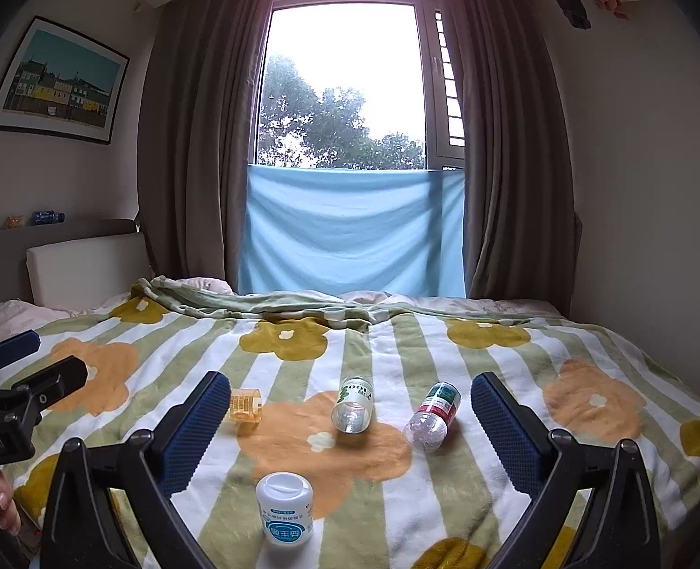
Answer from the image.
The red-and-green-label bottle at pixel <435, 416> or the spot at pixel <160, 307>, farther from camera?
the spot at pixel <160, 307>

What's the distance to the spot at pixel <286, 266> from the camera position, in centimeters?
130.3 centimeters

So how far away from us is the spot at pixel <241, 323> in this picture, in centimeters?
80.1 centimeters

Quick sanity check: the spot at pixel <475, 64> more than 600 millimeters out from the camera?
yep

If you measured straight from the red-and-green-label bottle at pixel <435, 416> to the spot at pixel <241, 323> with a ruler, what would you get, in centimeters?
62.2 centimeters

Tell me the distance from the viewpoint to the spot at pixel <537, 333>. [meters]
0.664 meters

